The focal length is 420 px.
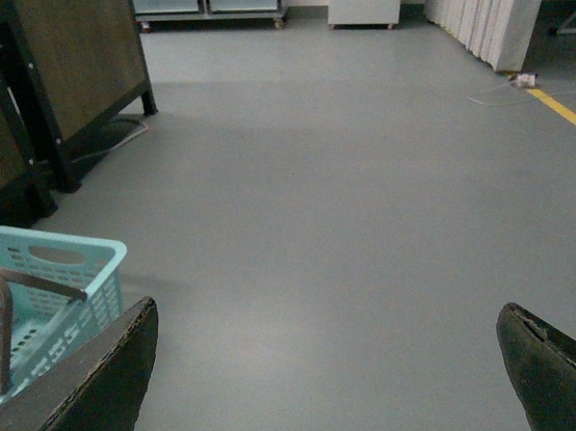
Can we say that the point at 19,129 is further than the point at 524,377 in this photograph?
Yes

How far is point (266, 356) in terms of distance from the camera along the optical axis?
73.4 centimetres

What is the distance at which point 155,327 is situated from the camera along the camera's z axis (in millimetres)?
98

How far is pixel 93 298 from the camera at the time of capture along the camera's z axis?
0.615 meters

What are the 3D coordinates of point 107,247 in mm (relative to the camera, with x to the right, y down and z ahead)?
(-301, 54, 693)

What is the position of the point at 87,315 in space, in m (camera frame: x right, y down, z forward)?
(-0.301, 0.150, 0.620)

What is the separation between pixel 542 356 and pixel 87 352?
89 millimetres

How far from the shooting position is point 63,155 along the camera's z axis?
1179 millimetres

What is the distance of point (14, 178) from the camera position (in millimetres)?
1018

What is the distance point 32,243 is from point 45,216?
476mm

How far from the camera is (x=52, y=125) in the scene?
1.123 metres

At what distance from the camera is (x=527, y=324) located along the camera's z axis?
0.088 m

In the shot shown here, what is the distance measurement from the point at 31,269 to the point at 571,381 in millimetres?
846

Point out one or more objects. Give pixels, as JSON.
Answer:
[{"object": "curtain", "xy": [481, 9]}]

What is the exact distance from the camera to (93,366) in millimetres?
73

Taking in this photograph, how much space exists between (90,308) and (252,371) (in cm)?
28.2

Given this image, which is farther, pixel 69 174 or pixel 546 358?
pixel 69 174
